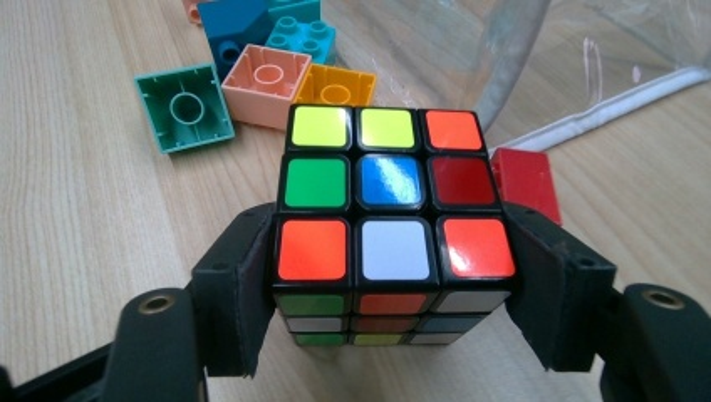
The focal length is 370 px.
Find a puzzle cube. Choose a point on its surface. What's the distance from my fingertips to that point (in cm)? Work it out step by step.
Where the fingertips would meet: pixel (384, 222), depth ≈ 11.2 cm
Puzzle cube: pixel (393, 272), depth ≈ 7.3 cm
Ahead = object depth − fingertip depth = 7.3 − 11.2 = -3.9 cm
Right of the fingertips ≈ -0.1 cm
Down from the fingertips ≈ 0.8 cm
Straight-line distance = √(ahead² + right² + down²) = √((-3.9)² + (-0.1)² + 0.8²) = 4.0 cm
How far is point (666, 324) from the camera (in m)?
0.054
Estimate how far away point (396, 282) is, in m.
0.073
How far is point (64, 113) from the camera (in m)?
0.174
